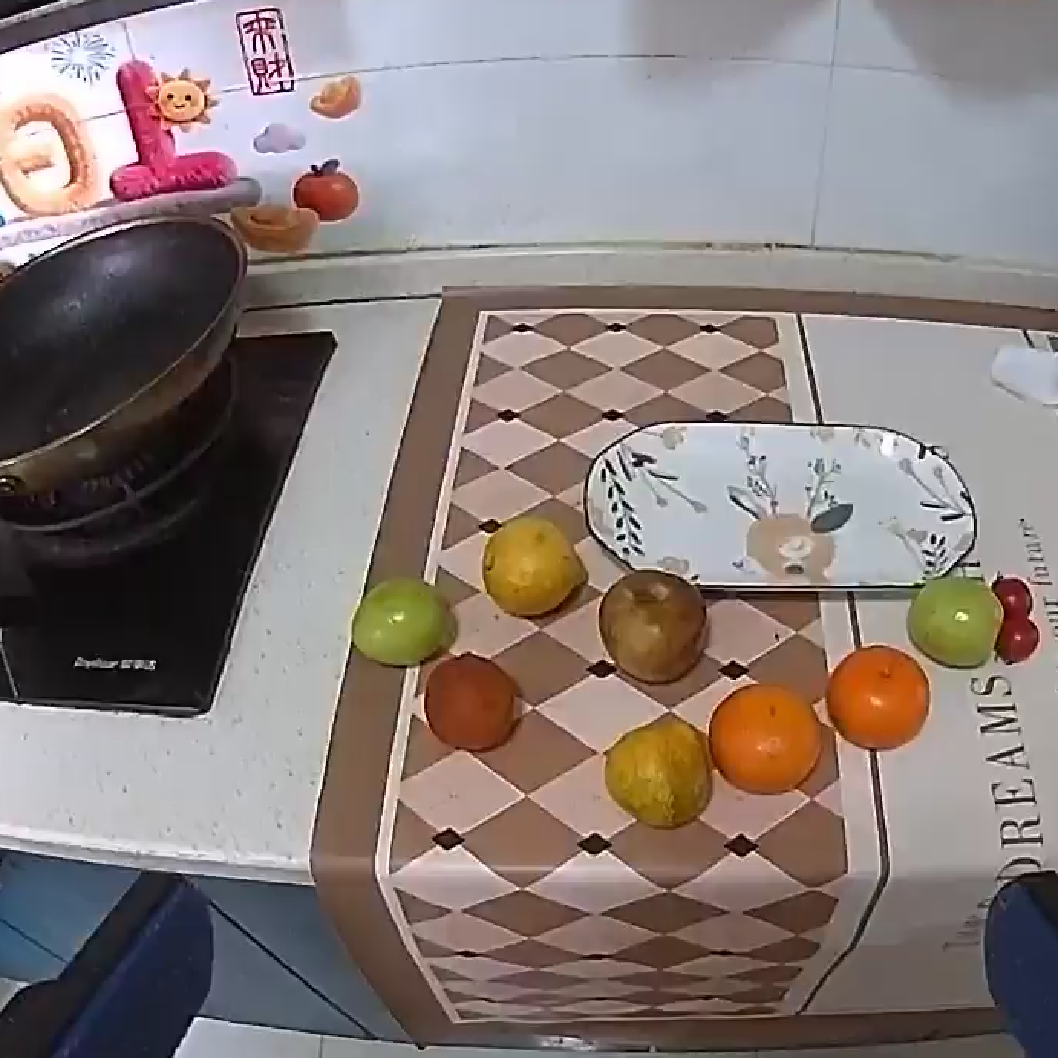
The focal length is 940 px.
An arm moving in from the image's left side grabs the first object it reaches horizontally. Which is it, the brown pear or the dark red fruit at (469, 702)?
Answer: the dark red fruit
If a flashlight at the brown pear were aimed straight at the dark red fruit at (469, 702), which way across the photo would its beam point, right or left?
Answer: left
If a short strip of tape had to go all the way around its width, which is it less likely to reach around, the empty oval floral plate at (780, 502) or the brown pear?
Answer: the empty oval floral plate
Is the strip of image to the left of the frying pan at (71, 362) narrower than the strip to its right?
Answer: yes
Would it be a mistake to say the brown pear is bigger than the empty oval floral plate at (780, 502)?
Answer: yes
